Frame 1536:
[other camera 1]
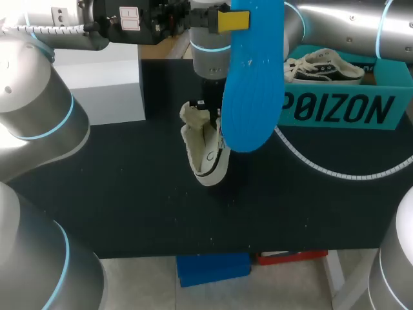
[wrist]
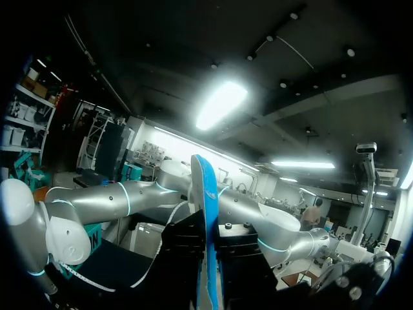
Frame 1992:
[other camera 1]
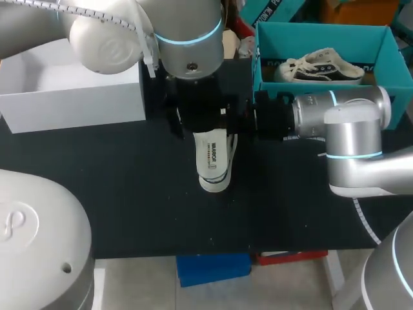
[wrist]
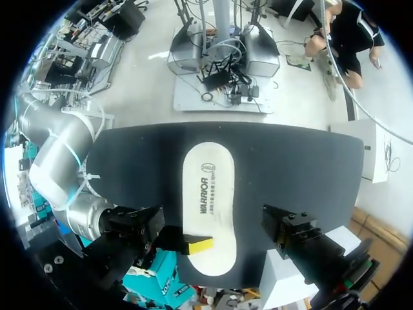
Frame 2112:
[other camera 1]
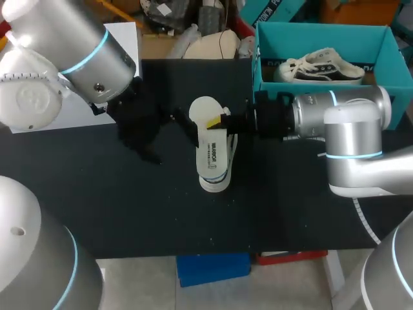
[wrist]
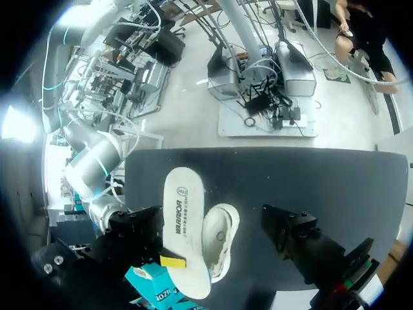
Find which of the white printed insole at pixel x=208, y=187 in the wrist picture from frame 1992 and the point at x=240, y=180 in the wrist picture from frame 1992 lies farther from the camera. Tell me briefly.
The more distant is the point at x=240, y=180 in the wrist picture from frame 1992.
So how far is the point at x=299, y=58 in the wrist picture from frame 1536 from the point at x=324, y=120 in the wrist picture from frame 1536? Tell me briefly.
roughly 1.33m
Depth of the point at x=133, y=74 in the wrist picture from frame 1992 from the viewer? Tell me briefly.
1.06m, roughly.
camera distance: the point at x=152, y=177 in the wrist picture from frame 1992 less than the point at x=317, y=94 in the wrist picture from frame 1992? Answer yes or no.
Yes.
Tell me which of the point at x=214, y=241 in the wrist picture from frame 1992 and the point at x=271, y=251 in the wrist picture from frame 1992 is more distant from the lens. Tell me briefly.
The point at x=271, y=251 in the wrist picture from frame 1992 sits farther back.
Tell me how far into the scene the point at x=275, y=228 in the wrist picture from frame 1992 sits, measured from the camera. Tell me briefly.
0.08m or so.
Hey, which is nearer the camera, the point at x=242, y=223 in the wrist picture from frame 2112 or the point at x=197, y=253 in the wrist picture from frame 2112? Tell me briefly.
Going with the point at x=197, y=253 in the wrist picture from frame 2112.
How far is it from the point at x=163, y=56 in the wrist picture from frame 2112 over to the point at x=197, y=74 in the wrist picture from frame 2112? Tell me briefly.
My estimate is 0.72m.
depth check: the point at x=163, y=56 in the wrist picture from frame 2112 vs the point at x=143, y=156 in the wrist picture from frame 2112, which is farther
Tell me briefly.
My answer is the point at x=163, y=56 in the wrist picture from frame 2112.
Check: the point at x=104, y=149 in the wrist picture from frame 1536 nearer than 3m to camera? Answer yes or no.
Yes.
